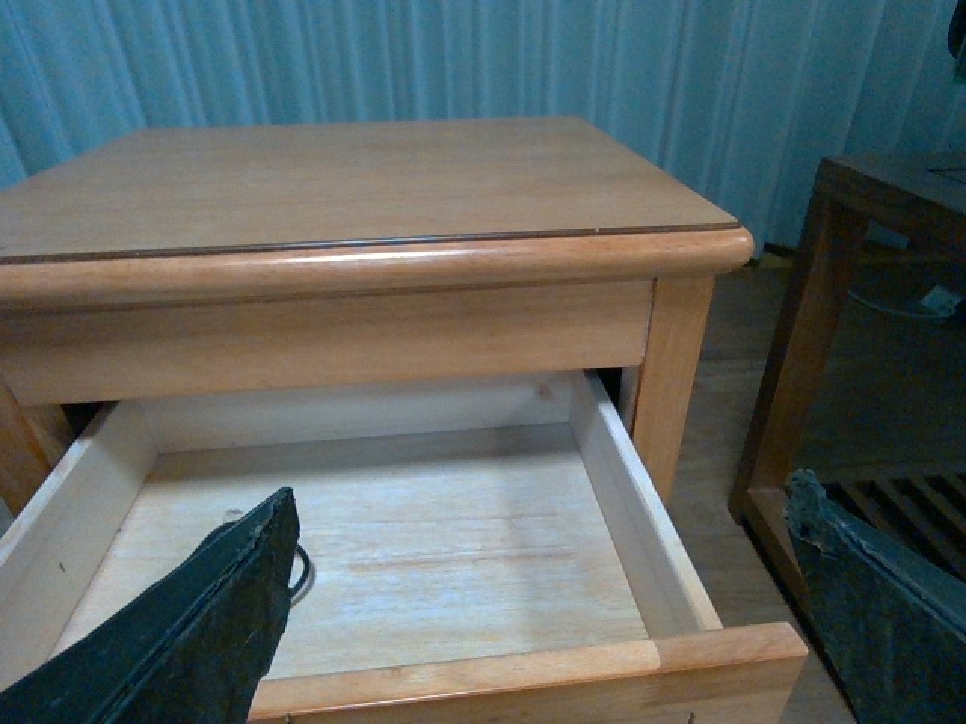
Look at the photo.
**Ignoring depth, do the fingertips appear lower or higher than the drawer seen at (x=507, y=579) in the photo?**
In the photo, the fingertips appear higher than the drawer seen at (x=507, y=579).

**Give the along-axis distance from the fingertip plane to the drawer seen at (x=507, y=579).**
The drawer seen at (x=507, y=579): 0.179 meters.

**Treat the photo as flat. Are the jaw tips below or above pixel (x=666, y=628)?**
In the photo, the jaw tips are above pixel (x=666, y=628).

